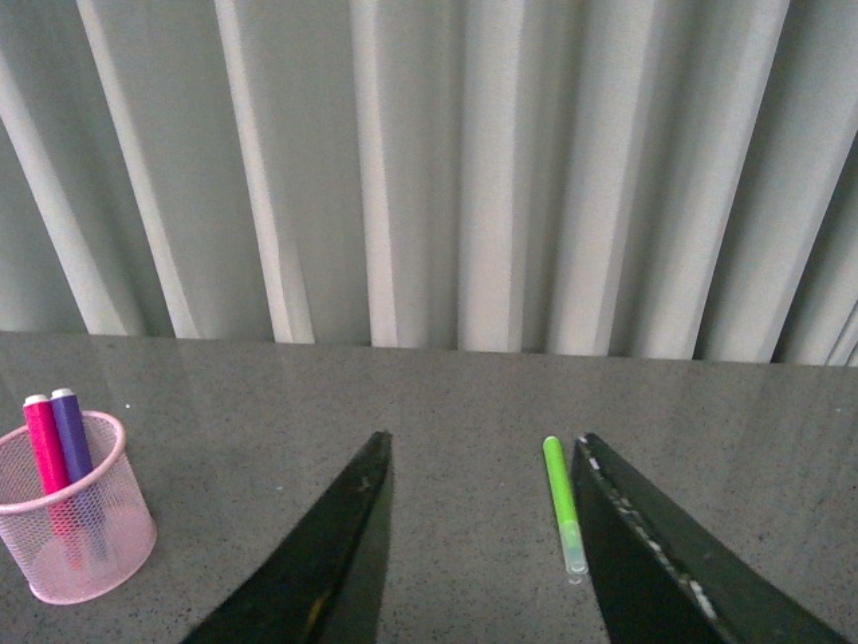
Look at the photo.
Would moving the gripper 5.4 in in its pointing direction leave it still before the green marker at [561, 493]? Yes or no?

yes

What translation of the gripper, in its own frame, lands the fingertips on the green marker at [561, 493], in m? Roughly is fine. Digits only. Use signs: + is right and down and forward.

(0.10, 0.26, 0.23)

